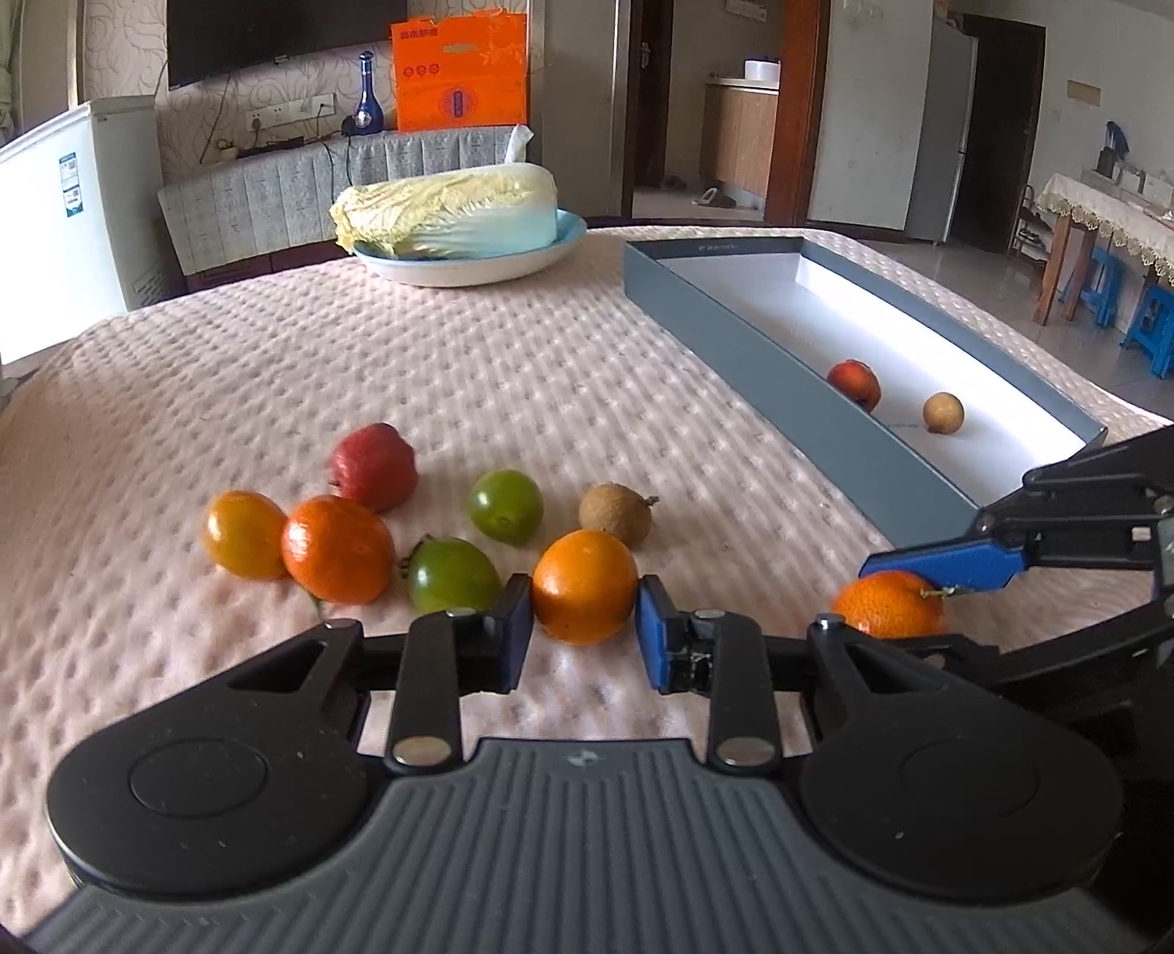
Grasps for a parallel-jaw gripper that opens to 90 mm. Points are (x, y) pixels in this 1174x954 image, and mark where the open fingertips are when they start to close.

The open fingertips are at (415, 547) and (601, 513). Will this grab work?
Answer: No

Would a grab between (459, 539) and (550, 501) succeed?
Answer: Yes

